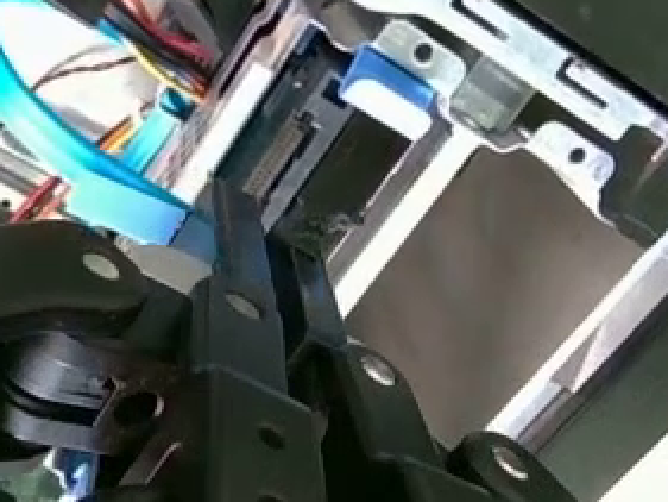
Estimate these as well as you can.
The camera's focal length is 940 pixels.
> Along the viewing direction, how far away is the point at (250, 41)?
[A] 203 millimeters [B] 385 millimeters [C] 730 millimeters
[A] 203 millimeters
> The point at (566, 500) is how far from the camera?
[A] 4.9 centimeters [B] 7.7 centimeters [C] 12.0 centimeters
[C] 12.0 centimeters
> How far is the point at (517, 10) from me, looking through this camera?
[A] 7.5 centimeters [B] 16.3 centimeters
[B] 16.3 centimeters
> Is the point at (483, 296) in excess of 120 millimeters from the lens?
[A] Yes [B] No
[A] Yes
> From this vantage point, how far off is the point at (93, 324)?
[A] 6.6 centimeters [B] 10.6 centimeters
[B] 10.6 centimeters
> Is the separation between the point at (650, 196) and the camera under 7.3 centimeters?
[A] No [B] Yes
[A] No
